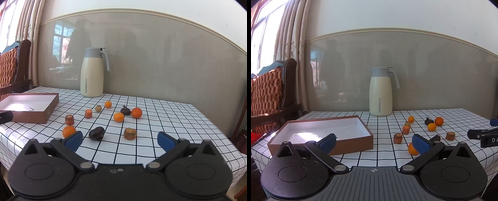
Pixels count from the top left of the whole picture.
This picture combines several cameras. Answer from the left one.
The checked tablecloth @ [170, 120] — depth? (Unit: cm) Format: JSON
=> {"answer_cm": 44.1}
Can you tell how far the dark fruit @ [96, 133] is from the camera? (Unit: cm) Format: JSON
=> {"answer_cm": 28.0}
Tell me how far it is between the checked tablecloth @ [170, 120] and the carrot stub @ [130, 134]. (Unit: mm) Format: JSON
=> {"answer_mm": 221}
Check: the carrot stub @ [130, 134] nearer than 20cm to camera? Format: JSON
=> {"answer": false}
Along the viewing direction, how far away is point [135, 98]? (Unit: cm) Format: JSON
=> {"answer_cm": 67.0}
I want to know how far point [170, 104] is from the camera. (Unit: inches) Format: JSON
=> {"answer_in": 25.2}
